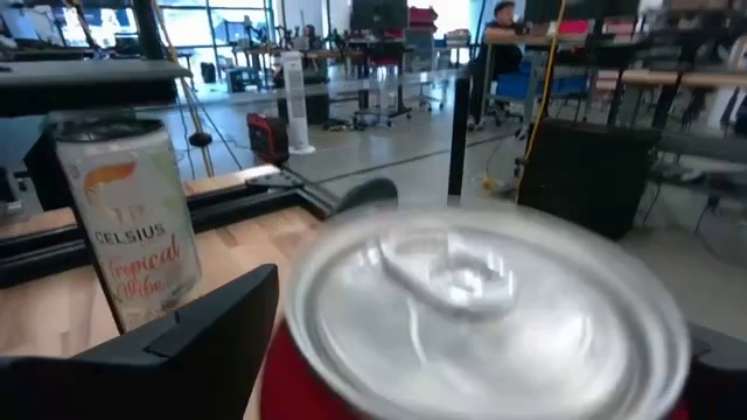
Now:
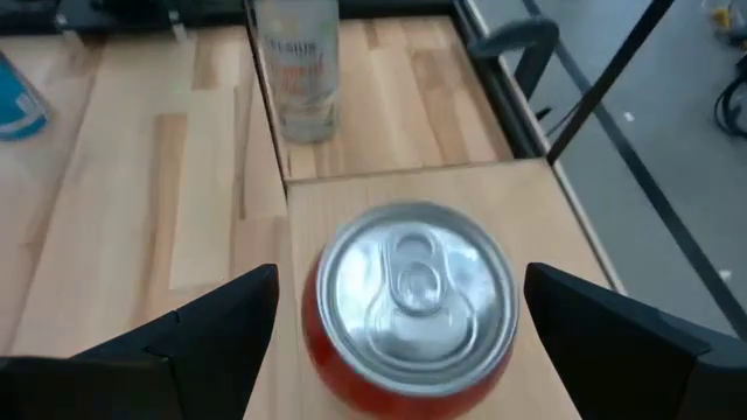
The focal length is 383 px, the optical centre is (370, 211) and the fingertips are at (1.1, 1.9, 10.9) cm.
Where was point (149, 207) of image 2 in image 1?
out of view
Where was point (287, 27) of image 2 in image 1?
[124, 214]
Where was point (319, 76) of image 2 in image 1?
[175, 261]
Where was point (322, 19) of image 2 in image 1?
[167, 195]
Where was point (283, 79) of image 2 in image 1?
[128, 279]
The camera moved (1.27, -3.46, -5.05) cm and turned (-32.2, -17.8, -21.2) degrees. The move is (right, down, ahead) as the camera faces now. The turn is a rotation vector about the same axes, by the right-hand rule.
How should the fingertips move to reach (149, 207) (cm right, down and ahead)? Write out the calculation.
In image 1: out of view, so can't triangulate
Depth by eye ≈ 30.2 cm
Right of the camera ≈ -17.6 cm
Down from the camera ≈ -0.3 cm
Offset = (right, down, depth) − fingertips = (-17.6, -0.3, 30.2) − (1.1, 1.9, 10.9) = (-18.7, -2.2, 19.3) cm
Between the fingers? no
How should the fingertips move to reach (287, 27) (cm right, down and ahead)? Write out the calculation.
In image 1: (124, 214)
Lens distortion: small
With the camera's turn undone = (124, 214) rotated by (32.2, 17.8, 21.2) degrees = (291, -87)
Parallax in y = -87 − 27 = -114 px
Pixels from centre = -87 − 211 = -298 px
Depth = (focal length × move down − pixels from centre × move ahead) ÷ parallax = (383 × (-3.46) − (-298) × (-5.05)) ÷ (-114) = (-1325.18 − 1504.9) ÷ (-114) = -2830.08 ÷ (-114) = 24.8 cm
Right of the camera = (x − centre x) × depth ÷ focal length = (287 − 370) × 24.8 ÷ 383 = -5.4 cm
Down from the camera = (y − centre y) × depth ÷ focal length = (27 − 211) × 24.8 ÷ 383 = -11.9 cm
Offset = (right, down, depth) − fingertips = (-5.4, -11.9, 24.8) − (1.1, 1.9, 10.9) = (-6.5, -13.8, 13.9) cm
Between the fingers? no
